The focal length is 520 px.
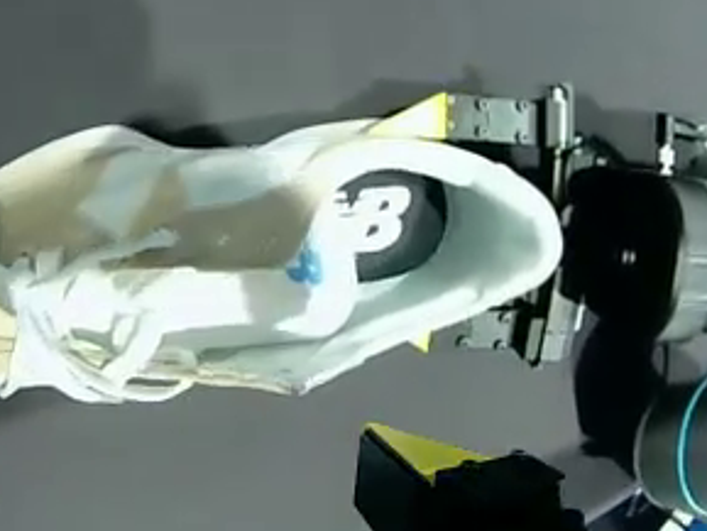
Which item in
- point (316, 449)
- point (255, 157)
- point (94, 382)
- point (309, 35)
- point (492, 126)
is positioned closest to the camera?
point (94, 382)

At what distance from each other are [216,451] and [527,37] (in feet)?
1.04

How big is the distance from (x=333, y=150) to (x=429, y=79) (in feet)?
0.41

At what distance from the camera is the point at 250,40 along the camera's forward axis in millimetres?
237

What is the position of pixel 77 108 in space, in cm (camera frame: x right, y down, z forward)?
(-12.8, -7.6, 21.3)

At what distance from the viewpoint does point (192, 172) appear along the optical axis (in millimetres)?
178

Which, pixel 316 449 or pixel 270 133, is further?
pixel 316 449

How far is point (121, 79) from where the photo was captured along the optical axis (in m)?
0.22

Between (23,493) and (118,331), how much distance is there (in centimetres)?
18.8

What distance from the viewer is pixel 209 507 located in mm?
294

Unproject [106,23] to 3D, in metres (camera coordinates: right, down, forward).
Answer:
(-0.112, -0.118, 0.208)

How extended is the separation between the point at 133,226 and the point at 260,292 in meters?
0.05

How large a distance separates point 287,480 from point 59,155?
0.771ft

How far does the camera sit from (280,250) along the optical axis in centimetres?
16.5

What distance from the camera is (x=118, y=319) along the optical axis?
0.16 meters

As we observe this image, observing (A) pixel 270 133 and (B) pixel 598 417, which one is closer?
(A) pixel 270 133

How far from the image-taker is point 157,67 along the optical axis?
22.3 cm

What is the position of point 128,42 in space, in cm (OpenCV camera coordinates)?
(-10.2, -10.8, 21.5)

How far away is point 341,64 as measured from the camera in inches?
10.13

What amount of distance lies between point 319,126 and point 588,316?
0.844ft

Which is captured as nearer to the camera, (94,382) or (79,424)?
(94,382)

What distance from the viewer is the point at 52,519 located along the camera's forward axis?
258 mm

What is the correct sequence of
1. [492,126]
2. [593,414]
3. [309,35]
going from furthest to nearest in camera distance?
[593,414] → [309,35] → [492,126]
